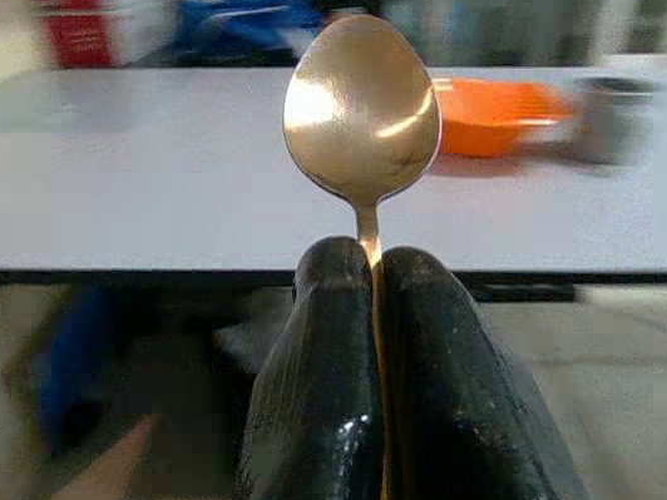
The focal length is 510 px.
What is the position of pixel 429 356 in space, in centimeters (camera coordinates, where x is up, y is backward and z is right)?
(-1.3, -6.5, 1.2)

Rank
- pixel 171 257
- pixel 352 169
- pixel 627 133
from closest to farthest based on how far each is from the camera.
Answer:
pixel 352 169 → pixel 171 257 → pixel 627 133

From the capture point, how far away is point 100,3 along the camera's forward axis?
922mm

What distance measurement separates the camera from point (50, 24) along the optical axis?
3.091 feet

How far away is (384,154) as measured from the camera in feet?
0.40

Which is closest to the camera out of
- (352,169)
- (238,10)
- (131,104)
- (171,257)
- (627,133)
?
(352,169)

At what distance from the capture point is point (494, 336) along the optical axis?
7.0 centimetres

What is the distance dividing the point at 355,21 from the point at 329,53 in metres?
0.01

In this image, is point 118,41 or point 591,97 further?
point 118,41

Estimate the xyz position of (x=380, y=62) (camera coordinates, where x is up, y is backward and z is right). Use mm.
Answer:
(47, -125, 12)

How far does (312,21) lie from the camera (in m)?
1.04

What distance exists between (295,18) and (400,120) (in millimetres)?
966

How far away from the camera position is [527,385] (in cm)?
6.3

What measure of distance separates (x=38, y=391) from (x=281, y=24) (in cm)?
80.4

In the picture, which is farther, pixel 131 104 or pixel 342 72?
pixel 131 104

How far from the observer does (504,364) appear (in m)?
0.06

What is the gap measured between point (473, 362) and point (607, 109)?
0.52m

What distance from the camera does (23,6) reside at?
2.937 feet

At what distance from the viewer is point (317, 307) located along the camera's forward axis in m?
0.07

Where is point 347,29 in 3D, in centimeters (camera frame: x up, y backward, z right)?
(5.5, -12.6, 0.4)

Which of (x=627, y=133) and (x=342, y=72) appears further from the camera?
(x=627, y=133)

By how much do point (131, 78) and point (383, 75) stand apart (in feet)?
2.85

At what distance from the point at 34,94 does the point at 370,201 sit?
2.890 feet
